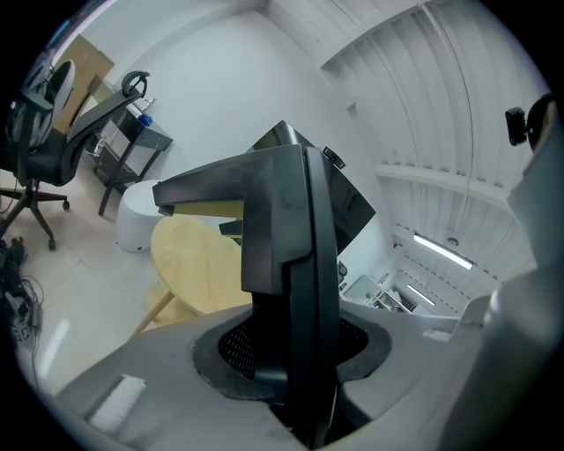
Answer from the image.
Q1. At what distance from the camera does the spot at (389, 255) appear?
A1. Depth: 299.3cm.

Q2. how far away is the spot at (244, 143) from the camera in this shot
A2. I'd say 111.5cm.

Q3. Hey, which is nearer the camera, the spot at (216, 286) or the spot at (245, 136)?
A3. Pretty sure it's the spot at (216, 286).

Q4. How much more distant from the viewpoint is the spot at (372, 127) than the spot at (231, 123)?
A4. Roughly 34.7cm farther from the camera.

